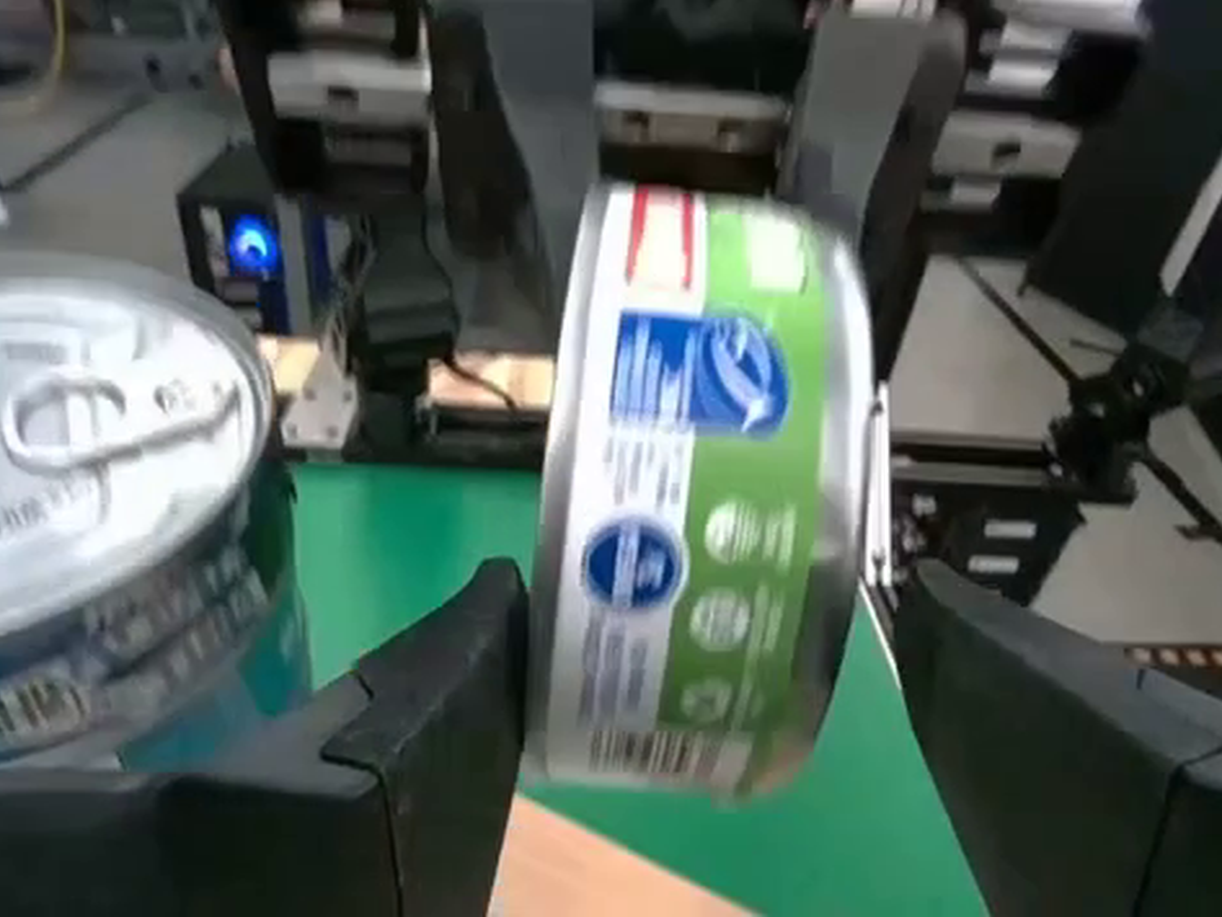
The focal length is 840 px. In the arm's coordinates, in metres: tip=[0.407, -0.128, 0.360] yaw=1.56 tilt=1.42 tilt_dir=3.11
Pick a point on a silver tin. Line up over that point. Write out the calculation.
Silver tin: at (778, 747)
Spot straight below the gripper: (713, 605)
Error right in the picture ≈ 0.008 m
Error up in the picture ≈ -0.016 m
Picture right, in the arm's axes = (cos(yaw), sin(yaw)) = (cos(1.56), sin(1.56)) = (0.011, 1.000)
Picture up, in the arm's axes = (-sin(yaw), cos(yaw)) = (-1.000, 0.011)
Move = error right × picture right + error up × picture up = 0.008 × (0.011, 1.000) + (-0.016) × (-1.000, 0.011) = (0.016, 0.008) m
New position = tip + move = (0.407, -0.128) + (0.016, 0.008) = (0.423, -0.120) m
Length of the move = √(0.016² + 0.008²) = 0.018 m
Lined up before moving (within 0.02 m)? 0.018 < 0.02, so yes
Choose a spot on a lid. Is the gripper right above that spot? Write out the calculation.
Lid: at (40, 396)
Spot straight below the gripper: (713, 605)
Error right in the picture ≈ -0.105 m
Error up in the picture ≈ 0.033 m
Picture right, in the arm's axes = (cos(yaw), sin(yaw)) = (cos(1.56), sin(1.56)) = (0.011, 1.000)
Picture up, in the arm's axes = (-sin(yaw), cos(yaw)) = (-1.000, 0.011)
Move = error right × picture right + error up × picture up = -0.105 × (0.011, 1.000) + 0.033 × (-1.000, 0.011) = (-0.034, -0.105) m
New position = tip + move = (0.407, -0.128) + (-0.034, -0.105) = (0.373, -0.233) m
Length of the move = √((-0.034)² + (-0.105)²) = 0.110 m
Lined up (within 0.02 m)? 0.110 ≥ 0.02, so no
